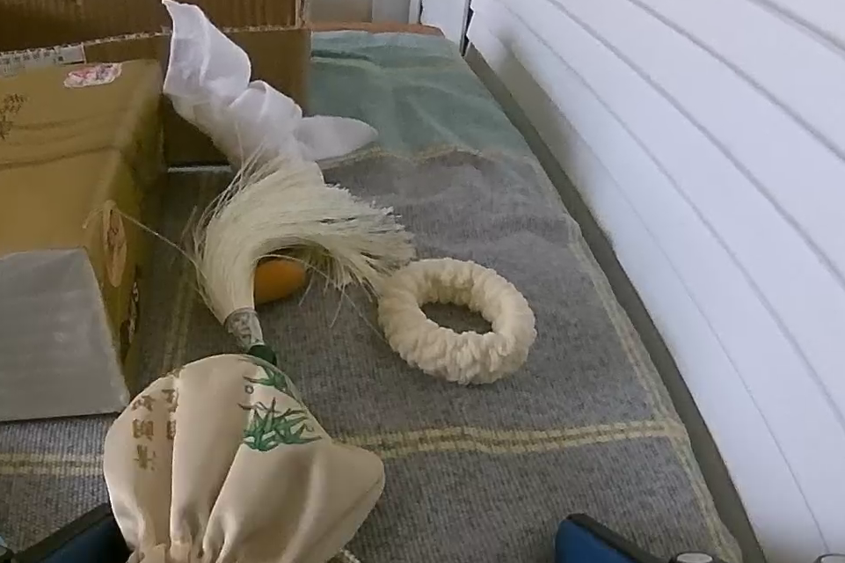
In reality, the cream scrunchie seen at column 464, row 358 is 5 centimeters wide.
The estimated distance from the cream scrunchie seen at column 464, row 358 to the cream drawstring pouch seen at column 235, row 493 is 8 centimeters.
Of the cream scrunchie seen at column 464, row 358 and the cream drawstring pouch seen at column 235, row 493, the camera is closer to the cream drawstring pouch.
